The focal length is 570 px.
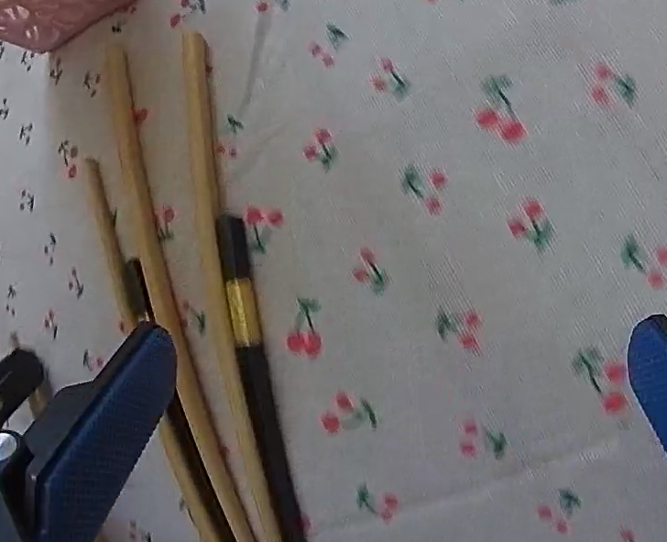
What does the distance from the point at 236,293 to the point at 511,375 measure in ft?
0.284

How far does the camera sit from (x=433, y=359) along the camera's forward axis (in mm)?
156

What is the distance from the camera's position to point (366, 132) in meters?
0.163

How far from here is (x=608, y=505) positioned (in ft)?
0.441

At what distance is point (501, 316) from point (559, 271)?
0.020 m

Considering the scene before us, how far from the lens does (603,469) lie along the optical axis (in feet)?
0.444

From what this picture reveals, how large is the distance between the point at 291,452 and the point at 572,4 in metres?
0.160

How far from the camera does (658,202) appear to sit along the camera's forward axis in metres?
0.127

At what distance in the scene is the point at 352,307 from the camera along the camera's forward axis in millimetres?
166

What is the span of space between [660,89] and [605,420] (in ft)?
0.295

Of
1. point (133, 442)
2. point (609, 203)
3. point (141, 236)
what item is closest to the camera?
point (133, 442)

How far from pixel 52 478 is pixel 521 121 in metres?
0.136

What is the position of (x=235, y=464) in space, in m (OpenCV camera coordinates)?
(-0.035, 0.068, 0.187)

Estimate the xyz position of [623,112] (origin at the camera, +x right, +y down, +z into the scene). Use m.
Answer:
(0.076, -0.040, 0.130)

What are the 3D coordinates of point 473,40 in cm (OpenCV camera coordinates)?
(3.9, -6.5, 14.7)

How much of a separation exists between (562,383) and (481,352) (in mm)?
24

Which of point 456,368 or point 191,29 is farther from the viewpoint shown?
point 191,29

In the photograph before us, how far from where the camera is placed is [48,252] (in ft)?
0.754

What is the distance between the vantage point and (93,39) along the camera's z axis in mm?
218

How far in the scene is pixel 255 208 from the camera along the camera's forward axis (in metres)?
0.180

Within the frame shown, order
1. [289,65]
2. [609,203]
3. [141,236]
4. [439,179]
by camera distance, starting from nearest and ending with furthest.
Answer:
[609,203] < [439,179] < [289,65] < [141,236]

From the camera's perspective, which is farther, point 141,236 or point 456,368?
point 141,236

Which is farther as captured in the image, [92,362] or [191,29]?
[92,362]
